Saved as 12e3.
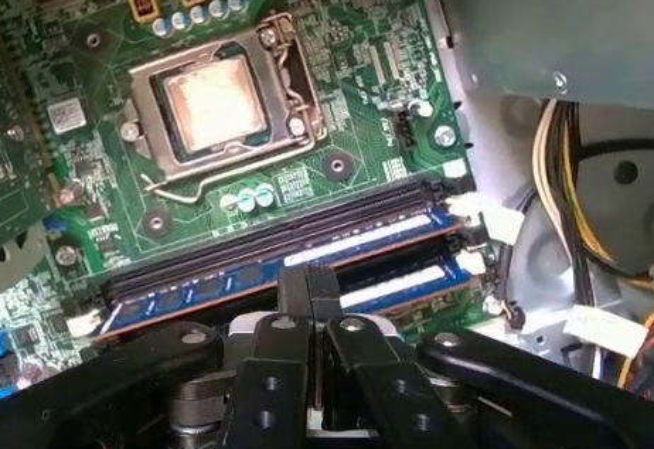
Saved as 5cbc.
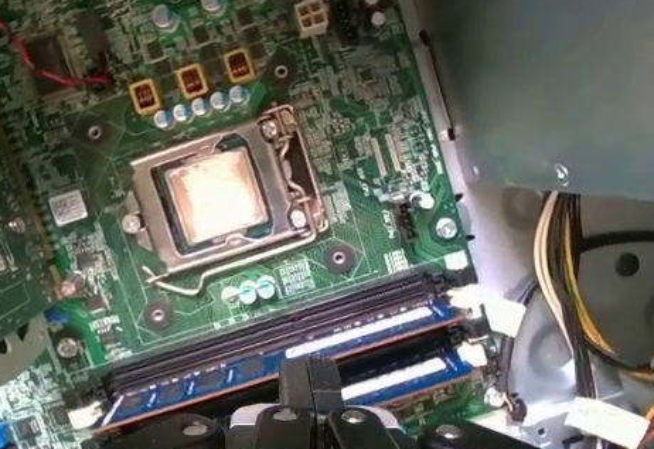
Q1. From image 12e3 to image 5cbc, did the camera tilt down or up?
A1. Up.

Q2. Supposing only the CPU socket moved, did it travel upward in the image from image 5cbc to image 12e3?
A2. Yes.

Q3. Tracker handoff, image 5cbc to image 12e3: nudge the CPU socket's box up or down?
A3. Up.

